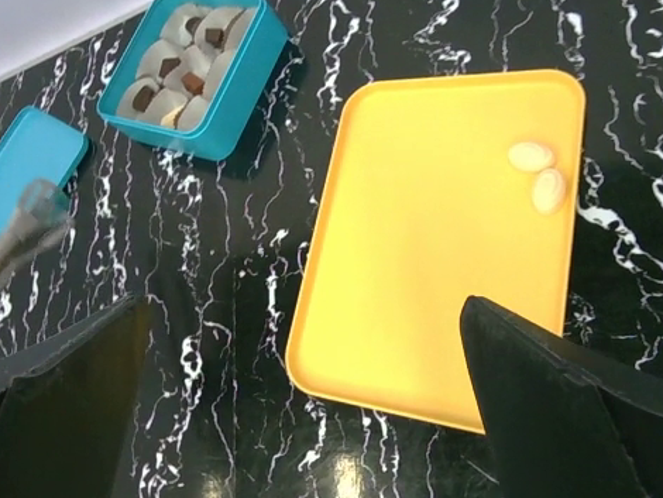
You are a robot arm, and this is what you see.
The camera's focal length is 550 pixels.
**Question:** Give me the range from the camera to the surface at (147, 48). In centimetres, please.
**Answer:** 69 centimetres

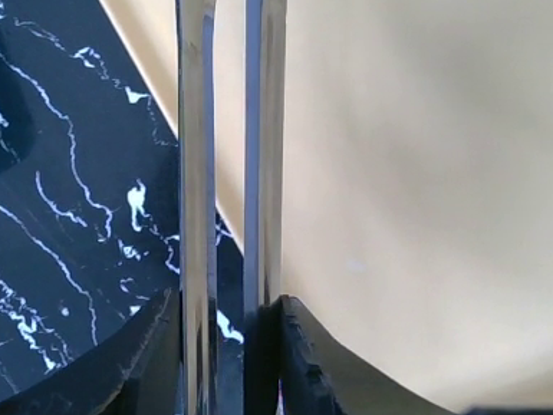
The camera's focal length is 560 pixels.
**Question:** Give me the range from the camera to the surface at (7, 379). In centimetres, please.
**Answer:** 32 centimetres

